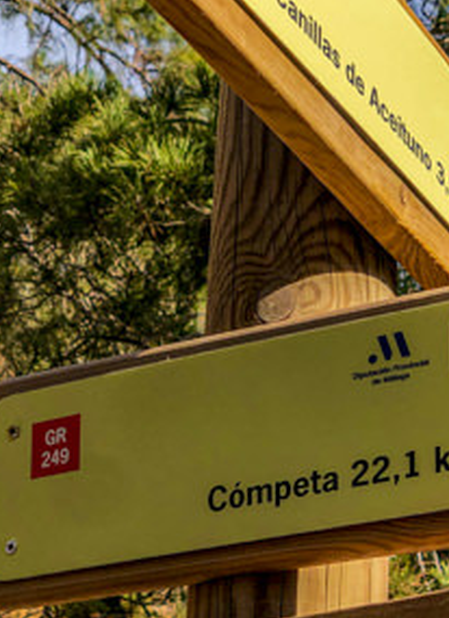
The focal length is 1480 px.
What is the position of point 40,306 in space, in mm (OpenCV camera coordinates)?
(-792, -11, 6459)

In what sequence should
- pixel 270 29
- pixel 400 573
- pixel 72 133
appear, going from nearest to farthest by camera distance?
pixel 270 29, pixel 400 573, pixel 72 133

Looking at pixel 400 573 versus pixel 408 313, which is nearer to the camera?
pixel 408 313

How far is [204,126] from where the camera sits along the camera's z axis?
20.1 ft

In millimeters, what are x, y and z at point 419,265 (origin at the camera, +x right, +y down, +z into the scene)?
(252, -56, 1904)

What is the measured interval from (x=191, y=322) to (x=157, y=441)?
4339 millimetres

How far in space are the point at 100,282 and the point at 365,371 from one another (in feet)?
15.3

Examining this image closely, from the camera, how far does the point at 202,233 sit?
19.7ft

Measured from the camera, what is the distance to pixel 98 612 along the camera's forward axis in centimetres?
611

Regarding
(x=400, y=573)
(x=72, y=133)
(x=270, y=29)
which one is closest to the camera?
(x=270, y=29)

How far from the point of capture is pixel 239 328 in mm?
1805

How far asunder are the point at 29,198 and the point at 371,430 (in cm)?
490

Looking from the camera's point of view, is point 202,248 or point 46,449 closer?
point 46,449

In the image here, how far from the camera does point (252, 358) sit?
5.59 ft

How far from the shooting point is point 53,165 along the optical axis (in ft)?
20.9

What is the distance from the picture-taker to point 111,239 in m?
6.19

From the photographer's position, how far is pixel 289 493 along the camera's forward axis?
5.28 feet

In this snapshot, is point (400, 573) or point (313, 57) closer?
point (313, 57)

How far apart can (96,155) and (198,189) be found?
0.47 m

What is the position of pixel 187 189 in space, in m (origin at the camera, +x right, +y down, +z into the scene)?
(-0.15, -0.48, 5.92)

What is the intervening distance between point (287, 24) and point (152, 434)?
495 millimetres

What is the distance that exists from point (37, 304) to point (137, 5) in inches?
106

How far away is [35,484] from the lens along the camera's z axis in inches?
70.1
